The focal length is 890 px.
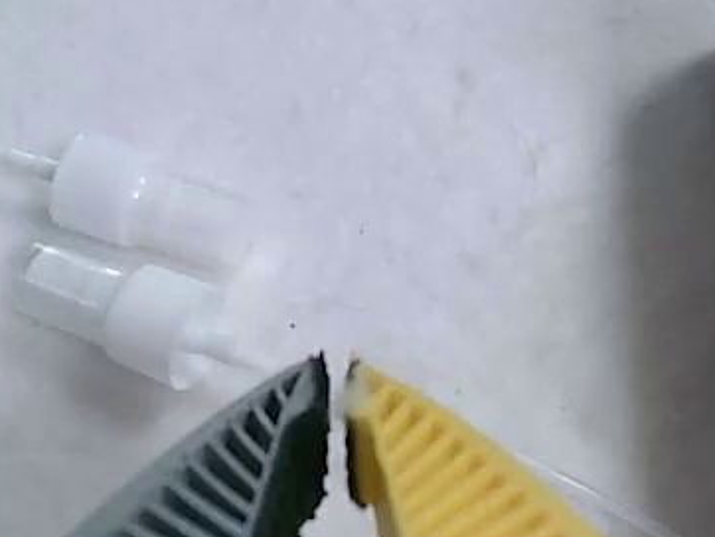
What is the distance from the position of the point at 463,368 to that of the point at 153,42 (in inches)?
5.80

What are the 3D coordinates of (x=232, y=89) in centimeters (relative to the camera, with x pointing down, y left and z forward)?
(-5.6, 3.9, 28.1)

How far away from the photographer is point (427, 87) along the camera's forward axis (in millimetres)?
279

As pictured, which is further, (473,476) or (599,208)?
(599,208)

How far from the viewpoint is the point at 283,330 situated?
0.242 m

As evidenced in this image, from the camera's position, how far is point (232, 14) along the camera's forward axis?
0.969 ft

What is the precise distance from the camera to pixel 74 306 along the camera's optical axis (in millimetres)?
241

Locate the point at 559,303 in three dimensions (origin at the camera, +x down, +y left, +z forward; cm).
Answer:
(1.0, -5.6, 24.6)

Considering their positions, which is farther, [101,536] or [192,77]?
[192,77]

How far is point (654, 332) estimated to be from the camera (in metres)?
0.242

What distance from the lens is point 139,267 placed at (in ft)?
0.781

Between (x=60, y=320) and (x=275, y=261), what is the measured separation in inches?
2.34

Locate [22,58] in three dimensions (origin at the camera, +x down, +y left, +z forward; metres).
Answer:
(-0.067, 0.107, 0.291)

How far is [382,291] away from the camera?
248mm

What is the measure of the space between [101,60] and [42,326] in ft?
0.300

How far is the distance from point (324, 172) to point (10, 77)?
0.107 metres

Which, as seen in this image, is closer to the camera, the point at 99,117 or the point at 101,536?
the point at 101,536

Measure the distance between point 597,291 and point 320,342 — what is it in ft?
0.258

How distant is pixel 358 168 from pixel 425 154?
2.1 centimetres

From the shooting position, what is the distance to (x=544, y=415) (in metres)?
0.231

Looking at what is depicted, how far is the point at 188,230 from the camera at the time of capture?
0.249 metres
